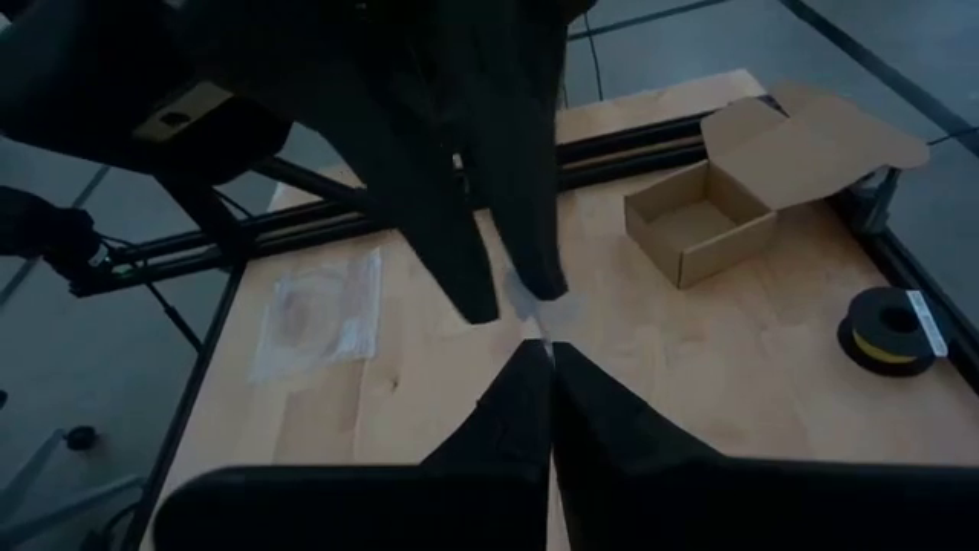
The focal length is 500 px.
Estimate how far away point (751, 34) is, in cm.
208.2
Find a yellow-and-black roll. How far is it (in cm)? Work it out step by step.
Position in the image: (881, 334)
Edge pixels: (886, 288), (886, 375)
Size in the image = 375 - 288 = 87 px
Physical size ≈ 7.1 cm
Distance from the camera = focal length * physical size / size in the image = 500 * 7.1 / 87 = 40.8 cm
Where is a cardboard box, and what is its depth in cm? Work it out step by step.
Position in the image: (783, 159)
Edge pixels: (632, 237), (866, 113)
Size in the image = sqrt((866 - 632)^2 + (237 - 113)^2) = 265 px
Physical size ≈ 26.4 cm
Distance from the camera = focal length * physical size / size in the image = 500 * 26.4 / 265 = 49.8 cm
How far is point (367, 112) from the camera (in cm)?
9.8
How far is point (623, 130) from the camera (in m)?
0.655
